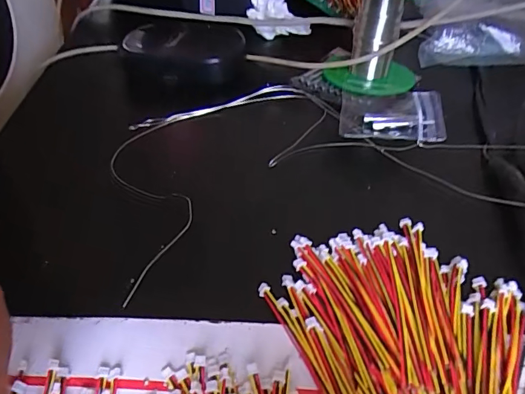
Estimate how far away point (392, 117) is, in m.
0.304
